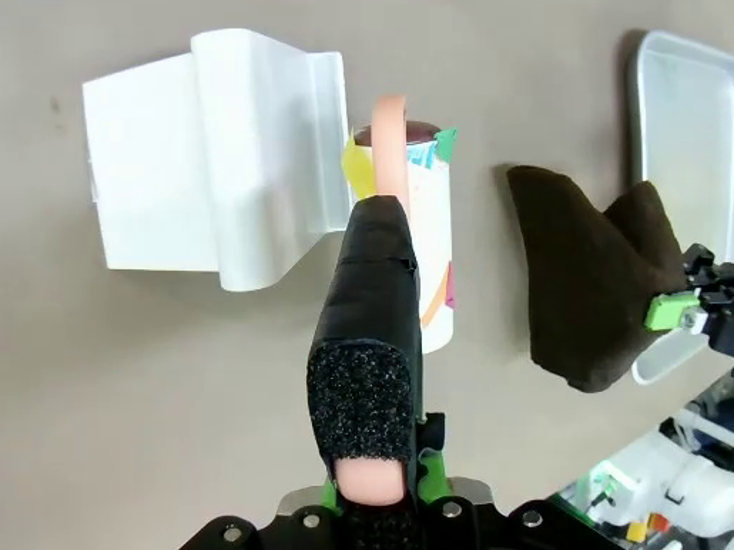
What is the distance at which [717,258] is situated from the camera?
1.876 feet

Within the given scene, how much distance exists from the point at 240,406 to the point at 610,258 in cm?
25.8

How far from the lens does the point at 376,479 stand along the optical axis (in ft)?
0.312

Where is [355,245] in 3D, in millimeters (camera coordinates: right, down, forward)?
(-3, -7, 125)

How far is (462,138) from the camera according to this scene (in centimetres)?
34.9

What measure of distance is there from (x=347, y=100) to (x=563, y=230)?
16.9 cm

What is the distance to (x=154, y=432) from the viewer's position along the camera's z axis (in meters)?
0.294

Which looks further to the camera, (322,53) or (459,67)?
(459,67)

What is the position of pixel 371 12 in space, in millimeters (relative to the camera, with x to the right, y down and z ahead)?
(4, -165, 297)

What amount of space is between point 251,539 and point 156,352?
0.720 ft

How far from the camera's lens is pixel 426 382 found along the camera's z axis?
38.4 centimetres

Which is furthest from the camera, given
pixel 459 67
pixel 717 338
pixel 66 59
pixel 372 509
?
pixel 459 67

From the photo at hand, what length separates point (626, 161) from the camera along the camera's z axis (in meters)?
0.438

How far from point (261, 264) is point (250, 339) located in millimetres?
112

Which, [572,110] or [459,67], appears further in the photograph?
[572,110]

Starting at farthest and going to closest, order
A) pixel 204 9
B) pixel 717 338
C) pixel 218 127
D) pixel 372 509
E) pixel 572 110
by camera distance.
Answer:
1. pixel 572 110
2. pixel 717 338
3. pixel 204 9
4. pixel 218 127
5. pixel 372 509

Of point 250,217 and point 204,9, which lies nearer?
point 250,217

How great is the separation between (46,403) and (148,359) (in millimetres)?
71

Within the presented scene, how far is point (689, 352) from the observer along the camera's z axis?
54.8 cm

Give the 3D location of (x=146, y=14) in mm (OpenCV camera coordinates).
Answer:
(-118, -142, 239)

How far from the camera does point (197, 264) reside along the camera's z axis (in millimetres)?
233

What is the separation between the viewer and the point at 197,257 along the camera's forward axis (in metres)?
0.231

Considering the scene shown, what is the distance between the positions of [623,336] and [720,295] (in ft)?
0.251
